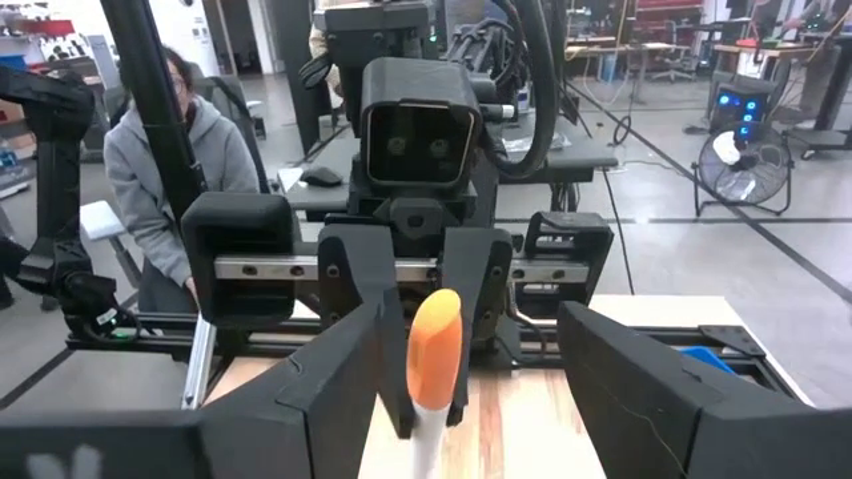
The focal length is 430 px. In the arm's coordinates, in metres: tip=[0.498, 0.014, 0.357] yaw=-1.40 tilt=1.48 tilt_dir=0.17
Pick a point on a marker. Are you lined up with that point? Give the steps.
Marker: pixel (433, 359)
Spot straight below the gripper: (468, 324)
Error right in the picture ≈ -0.009 m
Error up in the picture ≈ -0.004 m
Picture right, in the arm's axes = (cos(yaw), sin(yaw)) = (cos(-1.40), sin(-1.40)) = (0.170, -0.985)
Picture up, in the arm's axes = (-sin(yaw), cos(yaw)) = (0.985, 0.170)
Move = error right * picture right + error up * picture up = -0.009 * (0.170, -0.985) + (-0.004) * (0.985, 0.170) = (-0.005, 0.008) m
Goal = tip + move = (0.498, 0.014) + (-0.005, 0.008) = (0.493, 0.022) m
Length of the move = sqrt((-0.005)^2 + 0.008^2) = 0.009 m
Lined up (within 0.02 m)? 0.009 < 0.02, so yes
